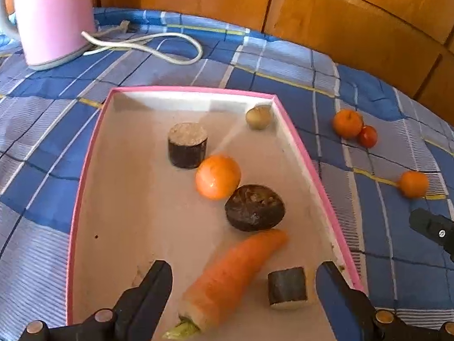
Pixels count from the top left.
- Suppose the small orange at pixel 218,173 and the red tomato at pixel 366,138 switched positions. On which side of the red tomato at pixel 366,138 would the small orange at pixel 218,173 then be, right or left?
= right
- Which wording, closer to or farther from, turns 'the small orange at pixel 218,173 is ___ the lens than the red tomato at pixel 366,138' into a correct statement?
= closer to
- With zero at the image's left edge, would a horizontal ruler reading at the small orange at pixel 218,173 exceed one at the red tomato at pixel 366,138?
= no
